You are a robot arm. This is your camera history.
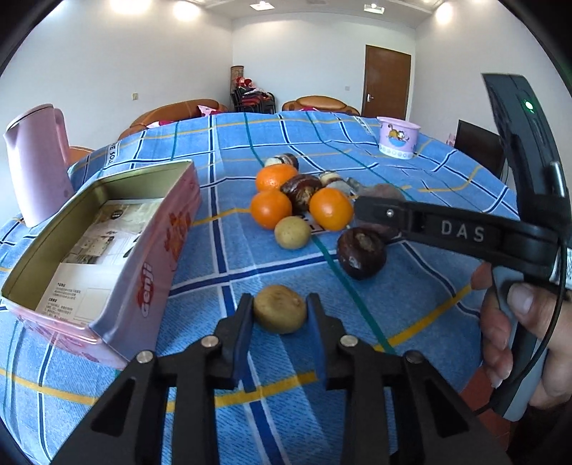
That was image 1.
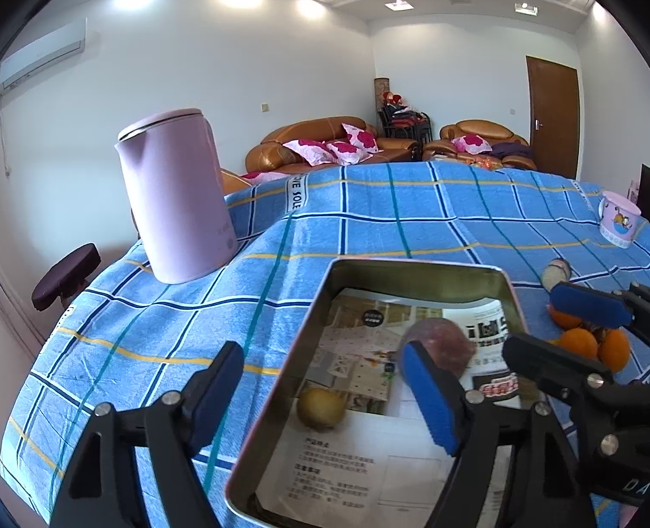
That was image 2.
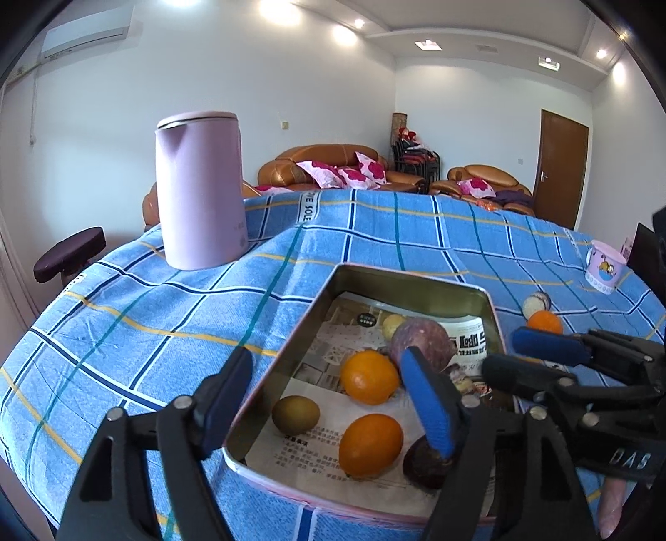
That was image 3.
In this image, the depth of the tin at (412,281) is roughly 231 mm.
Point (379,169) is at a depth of 2955 mm.
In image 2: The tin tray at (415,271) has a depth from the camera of 208 mm.
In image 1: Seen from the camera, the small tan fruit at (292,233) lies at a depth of 159 mm.
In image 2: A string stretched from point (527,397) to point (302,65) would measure 3460 mm.
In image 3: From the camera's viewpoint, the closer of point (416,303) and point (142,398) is point (142,398).
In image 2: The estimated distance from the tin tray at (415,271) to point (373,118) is 4399 mm.
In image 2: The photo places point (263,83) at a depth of 2211 mm.
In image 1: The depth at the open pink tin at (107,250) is 162 mm.
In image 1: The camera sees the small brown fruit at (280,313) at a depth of 102 mm.
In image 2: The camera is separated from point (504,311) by 171 mm.
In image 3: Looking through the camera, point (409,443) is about 134 mm away.
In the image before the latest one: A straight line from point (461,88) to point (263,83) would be 2941 mm long.
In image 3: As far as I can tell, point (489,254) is 372 mm from the camera.
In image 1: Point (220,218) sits 199 mm from the camera.
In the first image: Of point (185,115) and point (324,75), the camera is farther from point (324,75).
